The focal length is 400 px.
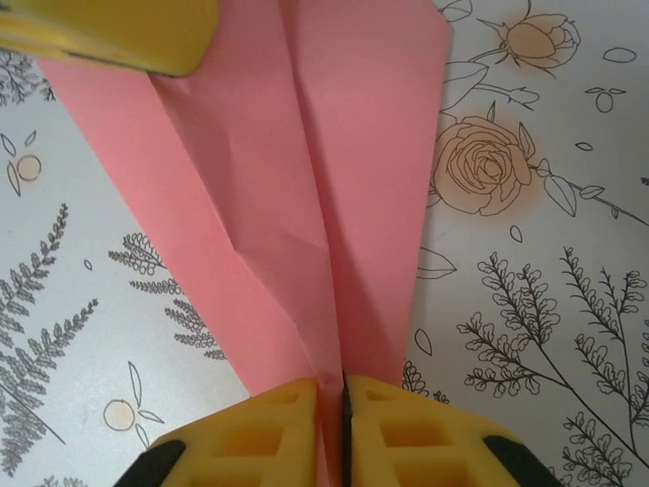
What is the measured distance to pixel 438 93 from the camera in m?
0.106

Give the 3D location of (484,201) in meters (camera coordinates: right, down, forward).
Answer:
(0.041, -0.011, 0.104)

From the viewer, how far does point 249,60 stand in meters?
0.104

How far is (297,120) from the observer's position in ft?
0.336

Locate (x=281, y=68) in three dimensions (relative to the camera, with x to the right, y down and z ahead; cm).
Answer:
(-1.2, -4.6, 10.4)

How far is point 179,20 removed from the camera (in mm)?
68

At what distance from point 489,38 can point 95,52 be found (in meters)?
0.097

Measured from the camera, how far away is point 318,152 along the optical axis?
10.3cm

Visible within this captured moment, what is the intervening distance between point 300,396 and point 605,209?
90 millimetres

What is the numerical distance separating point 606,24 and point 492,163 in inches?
1.99

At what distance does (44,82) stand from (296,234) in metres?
0.089

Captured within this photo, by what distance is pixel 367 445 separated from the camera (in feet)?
0.199

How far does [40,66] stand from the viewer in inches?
4.42

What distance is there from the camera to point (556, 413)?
0.098m

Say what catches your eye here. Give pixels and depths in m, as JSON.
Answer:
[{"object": "paper plane", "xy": [305, 183], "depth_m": 0.101}]
